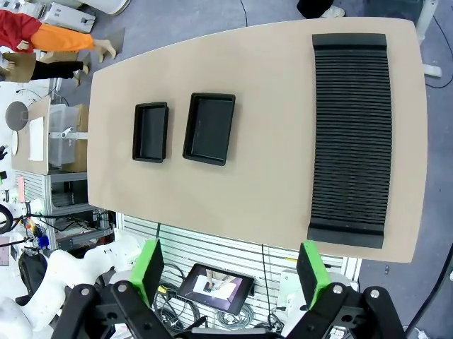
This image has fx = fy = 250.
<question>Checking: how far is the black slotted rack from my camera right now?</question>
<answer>Its depth is about 20.3 inches.</answer>
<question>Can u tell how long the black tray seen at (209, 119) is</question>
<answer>Best guess, 7.4 inches.</answer>
